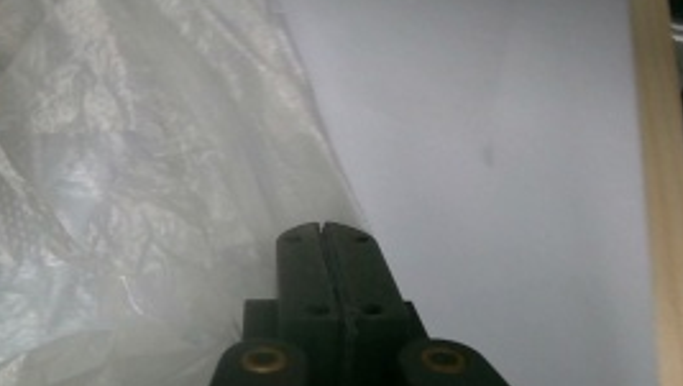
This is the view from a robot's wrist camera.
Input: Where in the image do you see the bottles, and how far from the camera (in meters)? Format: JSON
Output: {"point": null, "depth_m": null}
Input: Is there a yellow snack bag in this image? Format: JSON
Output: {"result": false}
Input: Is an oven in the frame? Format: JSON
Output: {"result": false}
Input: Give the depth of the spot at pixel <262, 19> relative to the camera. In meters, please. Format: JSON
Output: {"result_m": 0.155}
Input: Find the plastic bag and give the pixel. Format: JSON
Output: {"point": [60, 185]}
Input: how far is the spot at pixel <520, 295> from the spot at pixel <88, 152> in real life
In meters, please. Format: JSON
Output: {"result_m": 0.101}
